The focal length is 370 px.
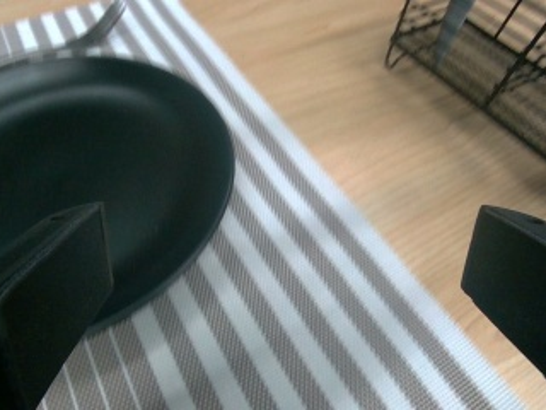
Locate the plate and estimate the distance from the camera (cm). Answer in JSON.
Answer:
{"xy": [52, 161], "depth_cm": 23.7}

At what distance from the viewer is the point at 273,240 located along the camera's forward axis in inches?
8.93

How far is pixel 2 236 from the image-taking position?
0.673 feet

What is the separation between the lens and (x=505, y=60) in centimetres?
34.0

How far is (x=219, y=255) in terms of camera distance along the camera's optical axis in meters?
0.22

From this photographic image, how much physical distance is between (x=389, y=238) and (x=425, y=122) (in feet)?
0.37

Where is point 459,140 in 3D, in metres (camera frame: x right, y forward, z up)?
(0.139, 0.284, 0.048)

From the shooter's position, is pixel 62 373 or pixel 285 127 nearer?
pixel 62 373

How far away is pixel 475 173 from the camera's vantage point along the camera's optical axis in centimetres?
26.8

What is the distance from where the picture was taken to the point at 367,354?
7.65 inches

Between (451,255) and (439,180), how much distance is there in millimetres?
58

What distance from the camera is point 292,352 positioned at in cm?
19.2

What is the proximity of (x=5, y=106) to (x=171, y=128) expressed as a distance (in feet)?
0.39

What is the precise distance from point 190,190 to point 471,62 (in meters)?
0.28

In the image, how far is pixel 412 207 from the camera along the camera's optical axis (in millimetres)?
248

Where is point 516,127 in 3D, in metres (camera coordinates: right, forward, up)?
(0.187, 0.295, 0.060)

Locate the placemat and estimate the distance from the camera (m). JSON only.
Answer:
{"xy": [292, 299], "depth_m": 0.207}

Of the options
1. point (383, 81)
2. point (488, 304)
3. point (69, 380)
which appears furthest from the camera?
point (383, 81)

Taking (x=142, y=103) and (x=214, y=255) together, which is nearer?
(x=214, y=255)
